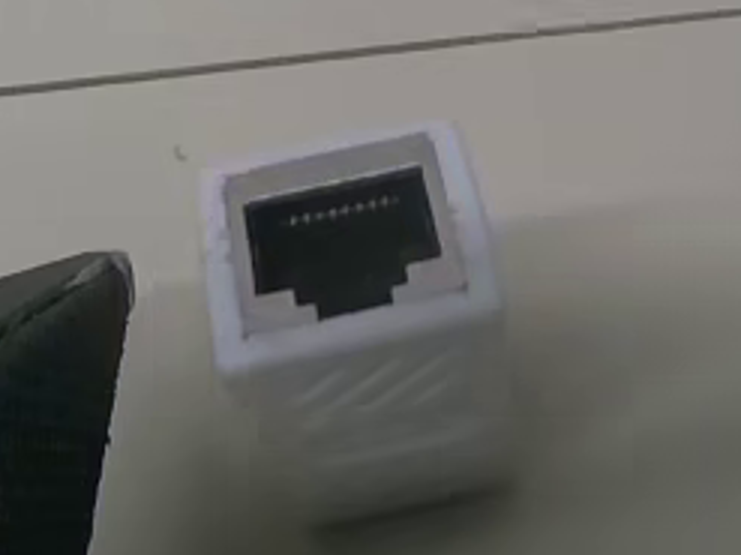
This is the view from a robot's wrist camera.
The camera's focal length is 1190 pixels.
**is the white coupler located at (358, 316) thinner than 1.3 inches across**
yes

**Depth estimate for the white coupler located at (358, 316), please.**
8.7 centimetres.

